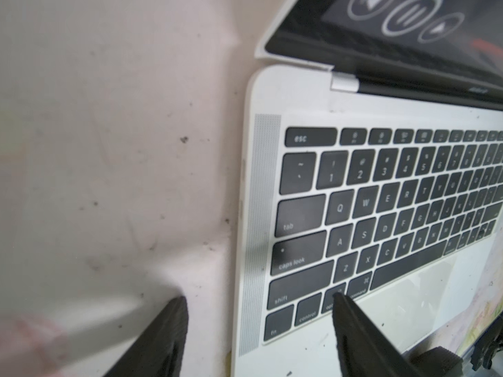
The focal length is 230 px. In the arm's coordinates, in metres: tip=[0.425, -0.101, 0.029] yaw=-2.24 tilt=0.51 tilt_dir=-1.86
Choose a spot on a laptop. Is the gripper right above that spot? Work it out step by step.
Laptop: at (393, 120)
Spot straight below the gripper: (255, 301)
Gap right in the picture: about 0.072 m
Gap up in the picture: about 0.068 m
Picture right, in the arm's axes = (cos(yaw), sin(yaw)) = (cos(-2.24), sin(-2.24)) = (-0.620, -0.784)
Picture up, in the arm's axes = (-sin(yaw), cos(yaw)) = (0.784, -0.620)
Move = gap right * picture right + gap up * picture up = 0.072 * (-0.620, -0.784) + 0.068 * (0.784, -0.620) = (0.009, -0.099) m
Target = tip + move = (0.425, -0.101) + (0.009, -0.099) = (0.434, -0.200) m
Length of the move = sqrt(0.009^2 + (-0.099)^2) = 0.099 m
Lined up (within 0.02 m)? 0.099 >= 0.02, so no
